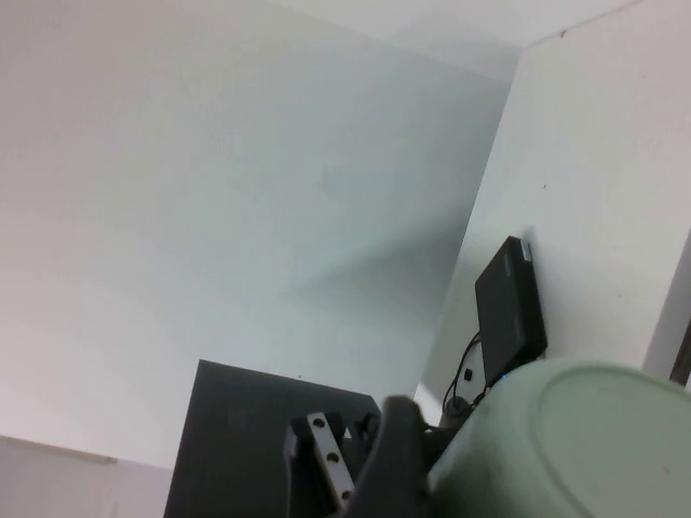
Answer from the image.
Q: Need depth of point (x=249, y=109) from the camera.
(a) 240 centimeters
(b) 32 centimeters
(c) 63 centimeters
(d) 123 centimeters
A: d
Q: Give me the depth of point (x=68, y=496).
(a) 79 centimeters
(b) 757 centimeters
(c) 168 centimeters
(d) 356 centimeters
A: c
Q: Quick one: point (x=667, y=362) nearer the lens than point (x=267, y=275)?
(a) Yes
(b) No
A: a
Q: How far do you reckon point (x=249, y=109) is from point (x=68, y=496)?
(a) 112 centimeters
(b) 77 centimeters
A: a
